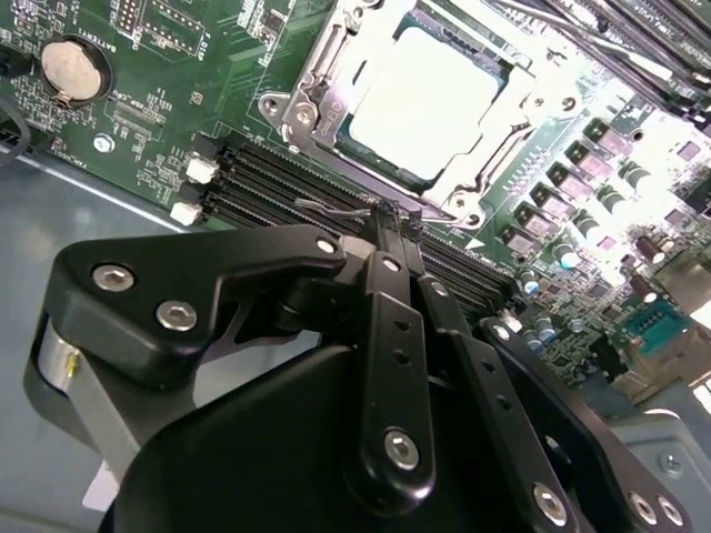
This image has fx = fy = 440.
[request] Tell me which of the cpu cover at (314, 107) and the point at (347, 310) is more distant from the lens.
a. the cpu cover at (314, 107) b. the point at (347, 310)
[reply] a. the cpu cover at (314, 107)
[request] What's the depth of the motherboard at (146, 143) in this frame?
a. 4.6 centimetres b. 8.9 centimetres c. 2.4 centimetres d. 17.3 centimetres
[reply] d. 17.3 centimetres
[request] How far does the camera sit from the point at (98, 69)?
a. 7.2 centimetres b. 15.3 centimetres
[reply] b. 15.3 centimetres
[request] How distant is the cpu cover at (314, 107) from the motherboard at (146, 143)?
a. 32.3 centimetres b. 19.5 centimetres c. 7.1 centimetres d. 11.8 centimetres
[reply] c. 7.1 centimetres
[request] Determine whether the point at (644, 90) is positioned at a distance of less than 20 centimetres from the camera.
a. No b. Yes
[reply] b. Yes
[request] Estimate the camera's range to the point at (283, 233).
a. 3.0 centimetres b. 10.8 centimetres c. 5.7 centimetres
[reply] b. 10.8 centimetres
